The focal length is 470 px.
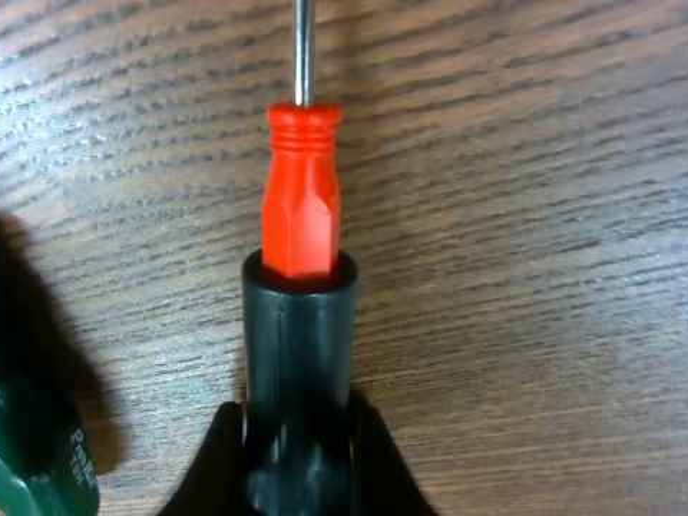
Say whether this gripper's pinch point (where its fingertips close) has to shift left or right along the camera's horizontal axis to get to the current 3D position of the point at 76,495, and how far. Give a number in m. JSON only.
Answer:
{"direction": "left", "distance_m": 0.048}

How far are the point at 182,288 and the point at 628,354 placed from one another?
0.271 ft

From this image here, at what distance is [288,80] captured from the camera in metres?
0.069

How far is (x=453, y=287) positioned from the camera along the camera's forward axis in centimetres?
8.4

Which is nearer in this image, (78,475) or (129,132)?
(129,132)

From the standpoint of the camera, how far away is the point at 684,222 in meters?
0.078

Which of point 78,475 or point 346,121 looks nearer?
point 346,121

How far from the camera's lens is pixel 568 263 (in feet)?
0.266

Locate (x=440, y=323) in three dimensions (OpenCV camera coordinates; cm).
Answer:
(1.7, 1.2, 8.7)

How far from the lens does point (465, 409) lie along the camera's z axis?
96 millimetres

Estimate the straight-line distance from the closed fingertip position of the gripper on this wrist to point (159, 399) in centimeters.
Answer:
3.1

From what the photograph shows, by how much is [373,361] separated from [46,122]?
72mm

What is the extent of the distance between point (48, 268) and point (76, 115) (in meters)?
0.031

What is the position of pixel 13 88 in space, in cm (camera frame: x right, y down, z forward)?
(-5.3, -2.7, 6.9)

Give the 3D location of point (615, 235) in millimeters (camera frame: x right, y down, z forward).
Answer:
(43, -4, 79)

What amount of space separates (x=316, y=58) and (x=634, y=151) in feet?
0.161

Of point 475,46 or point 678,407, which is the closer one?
point 475,46

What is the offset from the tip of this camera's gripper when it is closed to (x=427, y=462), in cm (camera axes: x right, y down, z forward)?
(2.7, 1.0, 0.9)

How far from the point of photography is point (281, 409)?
0.229 ft

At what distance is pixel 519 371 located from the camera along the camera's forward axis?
9.1 centimetres

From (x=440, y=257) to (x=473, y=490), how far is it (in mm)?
59

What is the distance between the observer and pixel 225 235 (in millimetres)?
80

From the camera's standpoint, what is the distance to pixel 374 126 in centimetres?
7.2

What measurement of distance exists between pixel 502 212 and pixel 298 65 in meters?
0.040
